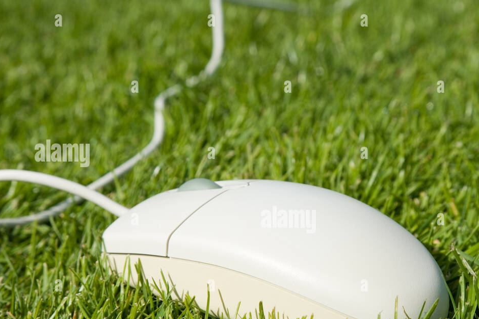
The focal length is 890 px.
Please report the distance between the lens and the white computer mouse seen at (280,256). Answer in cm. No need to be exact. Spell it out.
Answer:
twenty-eight centimetres
